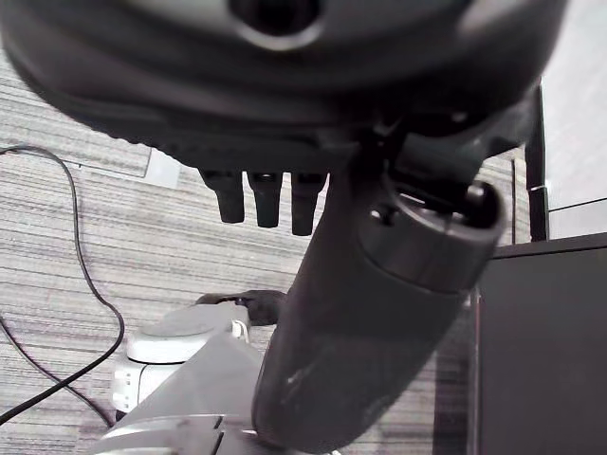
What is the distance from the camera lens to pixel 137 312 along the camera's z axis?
53.3 centimetres

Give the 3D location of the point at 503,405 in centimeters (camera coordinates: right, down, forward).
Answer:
(27.8, 23.1, 39.3)

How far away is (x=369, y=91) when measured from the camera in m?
0.043

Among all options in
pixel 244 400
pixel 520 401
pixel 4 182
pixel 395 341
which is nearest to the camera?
pixel 395 341

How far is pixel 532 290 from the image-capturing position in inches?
14.93

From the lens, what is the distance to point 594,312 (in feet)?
1.024

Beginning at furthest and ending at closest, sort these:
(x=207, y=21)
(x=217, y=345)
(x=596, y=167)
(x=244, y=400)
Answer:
(x=596, y=167), (x=217, y=345), (x=244, y=400), (x=207, y=21)

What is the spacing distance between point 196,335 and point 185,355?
0.070ft

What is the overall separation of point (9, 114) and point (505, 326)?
2.973 ft

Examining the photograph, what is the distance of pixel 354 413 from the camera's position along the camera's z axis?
3.37 inches

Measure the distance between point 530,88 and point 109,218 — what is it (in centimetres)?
63.8

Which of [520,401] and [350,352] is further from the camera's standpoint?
[520,401]

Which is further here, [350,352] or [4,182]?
[4,182]

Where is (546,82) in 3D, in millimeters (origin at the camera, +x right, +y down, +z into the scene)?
(796, -510, 917)

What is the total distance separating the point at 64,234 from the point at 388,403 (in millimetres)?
633

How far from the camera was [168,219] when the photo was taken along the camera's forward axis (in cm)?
56.4

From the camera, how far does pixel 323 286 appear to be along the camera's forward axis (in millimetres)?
69

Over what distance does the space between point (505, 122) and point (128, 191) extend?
2.076 ft

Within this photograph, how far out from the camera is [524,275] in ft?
1.284

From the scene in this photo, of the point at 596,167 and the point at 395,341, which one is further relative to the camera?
the point at 596,167

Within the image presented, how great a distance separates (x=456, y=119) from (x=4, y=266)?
2.301 feet

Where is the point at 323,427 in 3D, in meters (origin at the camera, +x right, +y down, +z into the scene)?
(0.007, 0.063, 0.095)

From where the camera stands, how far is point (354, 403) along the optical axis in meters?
0.083
